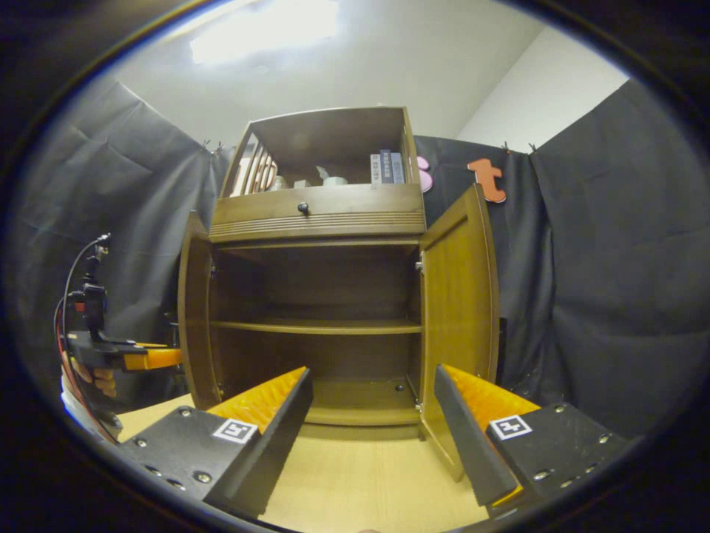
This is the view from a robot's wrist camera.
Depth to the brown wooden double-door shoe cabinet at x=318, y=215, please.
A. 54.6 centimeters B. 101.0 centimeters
A
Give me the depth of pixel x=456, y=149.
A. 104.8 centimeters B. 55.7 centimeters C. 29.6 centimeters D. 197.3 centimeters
A
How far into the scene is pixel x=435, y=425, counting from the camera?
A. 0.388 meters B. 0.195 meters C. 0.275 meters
A
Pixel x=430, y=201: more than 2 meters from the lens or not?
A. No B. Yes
A
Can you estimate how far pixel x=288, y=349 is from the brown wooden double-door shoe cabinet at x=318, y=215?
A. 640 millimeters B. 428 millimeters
A
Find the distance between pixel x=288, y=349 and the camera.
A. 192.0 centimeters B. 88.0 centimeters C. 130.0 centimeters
B
